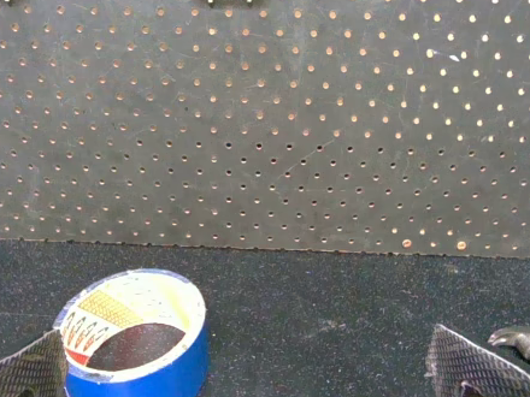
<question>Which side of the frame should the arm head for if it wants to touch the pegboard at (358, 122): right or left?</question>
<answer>right</answer>
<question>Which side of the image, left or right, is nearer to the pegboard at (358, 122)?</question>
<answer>right</answer>
